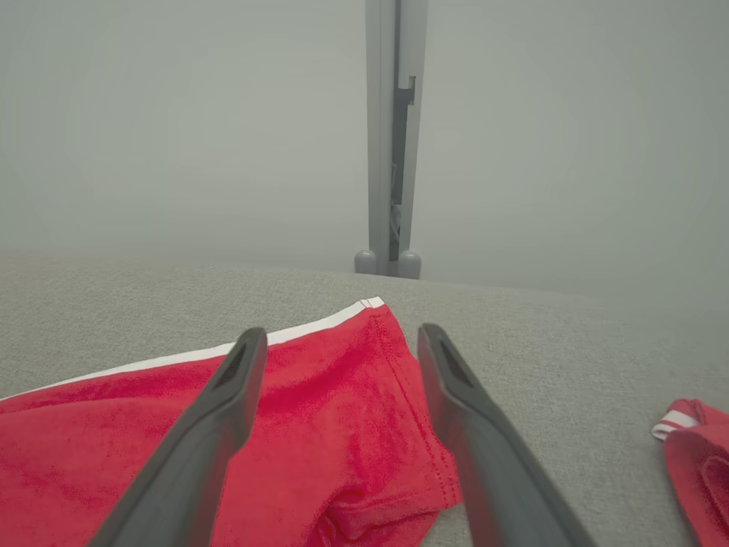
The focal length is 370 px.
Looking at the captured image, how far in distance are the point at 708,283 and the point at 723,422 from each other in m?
0.51

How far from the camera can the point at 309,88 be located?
561mm

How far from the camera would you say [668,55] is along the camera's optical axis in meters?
0.46

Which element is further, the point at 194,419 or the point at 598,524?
the point at 598,524

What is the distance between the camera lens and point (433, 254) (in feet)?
2.19

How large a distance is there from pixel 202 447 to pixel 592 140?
601 mm

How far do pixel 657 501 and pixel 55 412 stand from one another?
1.029ft

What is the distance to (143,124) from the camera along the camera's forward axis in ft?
2.07

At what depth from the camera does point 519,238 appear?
0.62 m

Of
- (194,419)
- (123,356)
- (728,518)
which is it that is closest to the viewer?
(194,419)

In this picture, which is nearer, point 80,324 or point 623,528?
point 623,528

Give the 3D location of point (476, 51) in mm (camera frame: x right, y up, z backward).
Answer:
(139, 279, -501)

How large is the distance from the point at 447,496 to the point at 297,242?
1.909 ft

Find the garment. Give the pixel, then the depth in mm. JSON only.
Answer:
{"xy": [321, 440], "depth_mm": 193}

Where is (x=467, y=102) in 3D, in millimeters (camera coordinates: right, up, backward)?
(137, 229, -534)

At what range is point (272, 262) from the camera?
2.431 feet

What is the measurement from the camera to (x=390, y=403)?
21.4 centimetres

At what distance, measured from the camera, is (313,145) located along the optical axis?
0.60 metres
